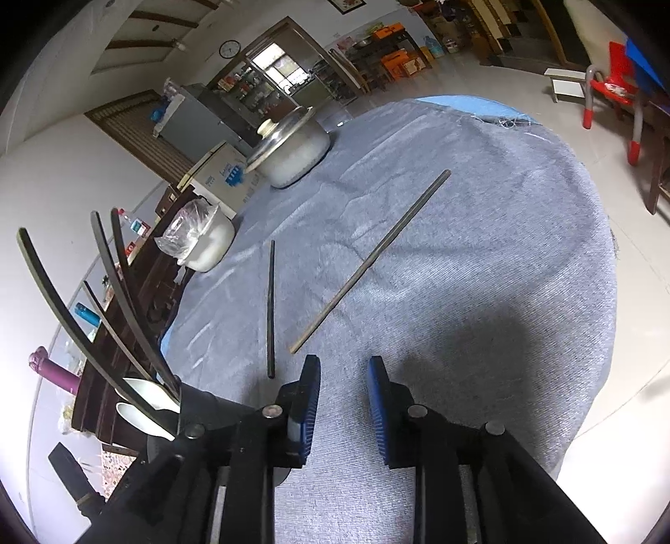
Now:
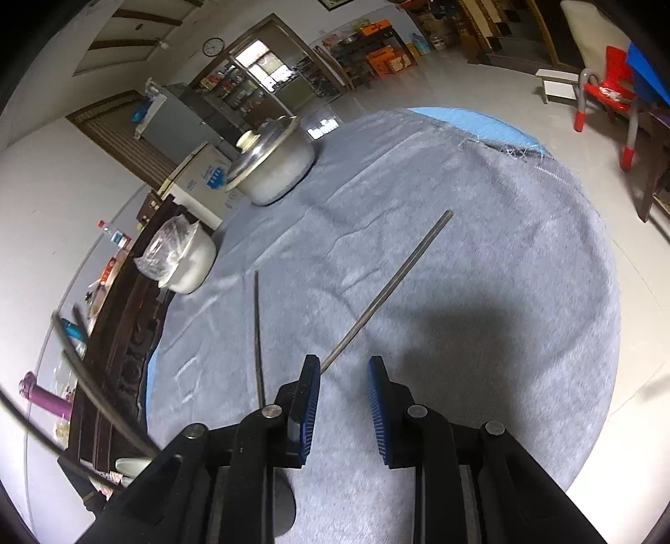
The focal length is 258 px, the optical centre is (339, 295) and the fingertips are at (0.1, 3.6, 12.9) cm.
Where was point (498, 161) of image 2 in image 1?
[491, 130]
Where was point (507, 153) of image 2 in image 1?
[500, 125]
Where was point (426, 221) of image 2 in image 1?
[427, 181]
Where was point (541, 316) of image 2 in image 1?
[532, 242]
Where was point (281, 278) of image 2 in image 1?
[296, 242]
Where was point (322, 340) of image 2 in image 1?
[331, 284]
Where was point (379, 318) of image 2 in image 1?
[384, 258]
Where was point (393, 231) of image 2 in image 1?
[398, 191]
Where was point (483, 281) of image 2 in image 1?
[477, 219]
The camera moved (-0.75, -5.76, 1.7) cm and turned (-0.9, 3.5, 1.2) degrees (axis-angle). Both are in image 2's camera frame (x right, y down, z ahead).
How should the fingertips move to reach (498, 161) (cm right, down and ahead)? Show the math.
In image 1: (491, 130)
Lens distortion: too large to triangulate
Depth ≈ 20.2 cm
Right of the camera ≈ 16.5 cm
Down from the camera ≈ -13.8 cm
Offset = (right, down, depth) - fingertips = (16.5, -13.8, 20.2) - (0.1, 3.6, 12.9) = (16.4, -17.4, 7.3) cm
Between the fingers? no
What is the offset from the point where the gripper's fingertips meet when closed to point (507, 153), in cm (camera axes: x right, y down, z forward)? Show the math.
In image 1: (500, 125)
Lens distortion: too large to triangulate
Depth ≈ 20.0 cm
Right of the camera ≈ 17.9 cm
Down from the camera ≈ -15.1 cm
Offset = (right, down, depth) - fingertips = (17.9, -15.1, 20.0) - (0.1, 3.6, 12.9) = (17.8, -18.7, 7.1) cm
Between the fingers? no
